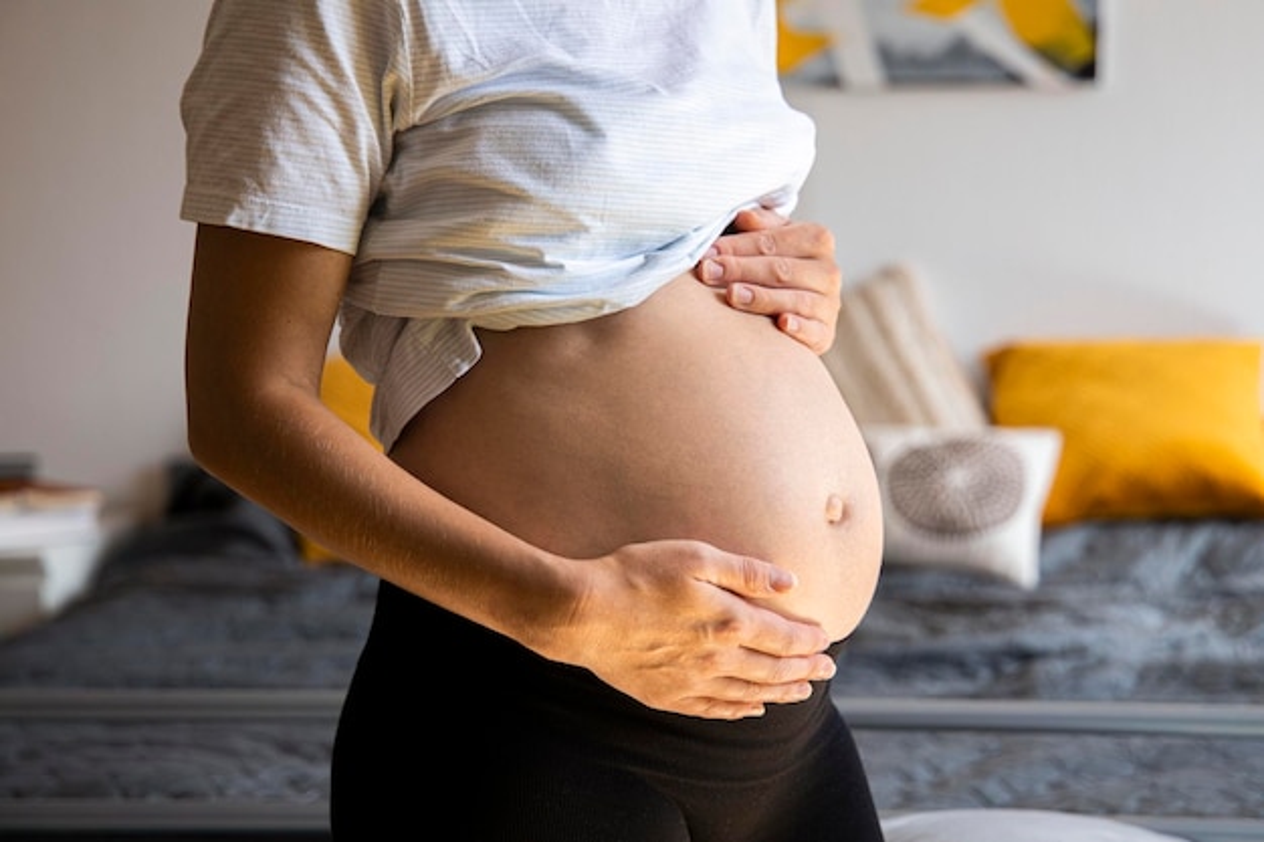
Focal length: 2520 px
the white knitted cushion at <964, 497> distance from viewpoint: 398 centimetres
